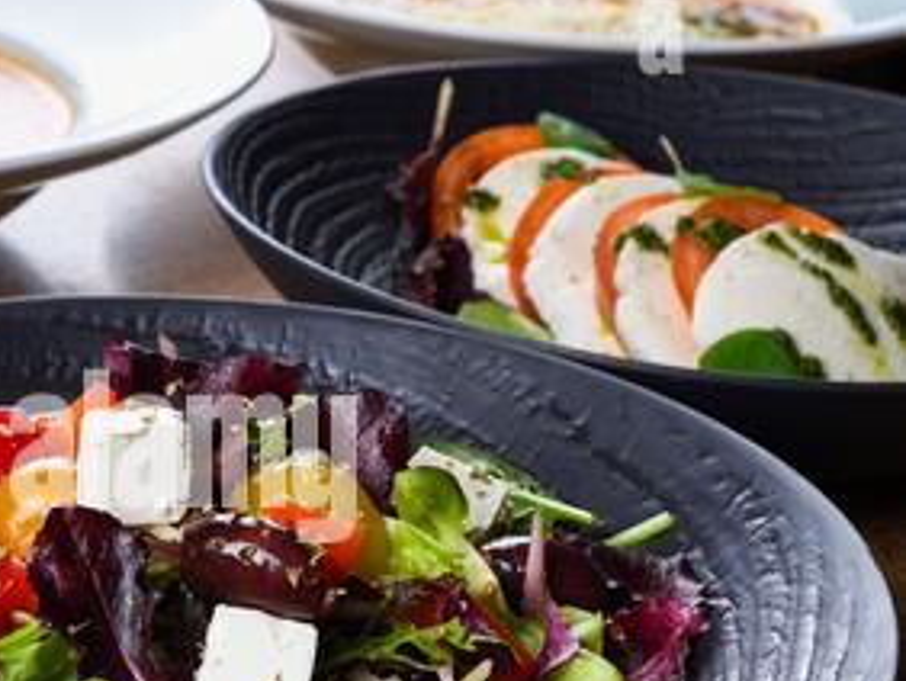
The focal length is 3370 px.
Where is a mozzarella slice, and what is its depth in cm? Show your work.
Pixel: (576, 261)
Edges: (557, 338), (612, 178)
Apparent span = √((612 - 557)² + (338 - 178)²) = 169 px
Real span ≈ 4.3 cm
Distance from the camera = focal length × real span / apparent span = 3370 × 4.3 / 169 = 85.7 cm
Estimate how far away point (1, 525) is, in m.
0.642
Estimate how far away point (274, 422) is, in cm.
65.6
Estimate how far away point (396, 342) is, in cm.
73.7
